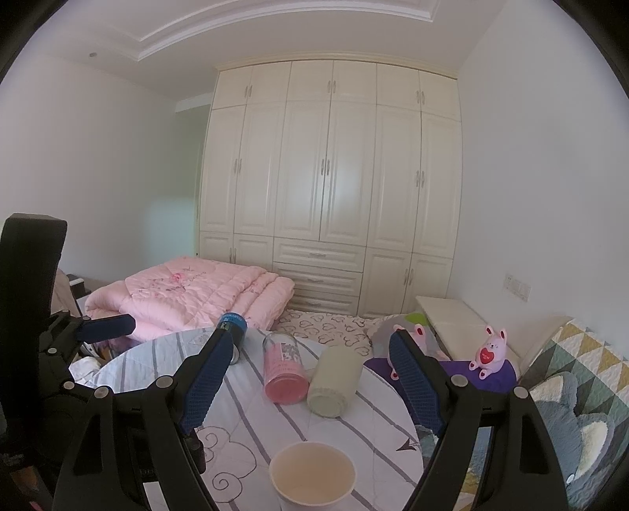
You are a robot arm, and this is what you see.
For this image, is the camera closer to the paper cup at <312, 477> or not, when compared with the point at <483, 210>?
Yes.
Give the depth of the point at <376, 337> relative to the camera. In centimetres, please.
About 123.4 cm from the camera.
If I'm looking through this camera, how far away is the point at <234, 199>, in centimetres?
Maybe 204.4 cm.
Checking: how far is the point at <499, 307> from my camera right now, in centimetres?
About 106.2 cm.
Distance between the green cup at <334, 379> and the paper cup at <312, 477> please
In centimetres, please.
~18.3 cm
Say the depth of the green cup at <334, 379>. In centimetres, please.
32.1 cm.
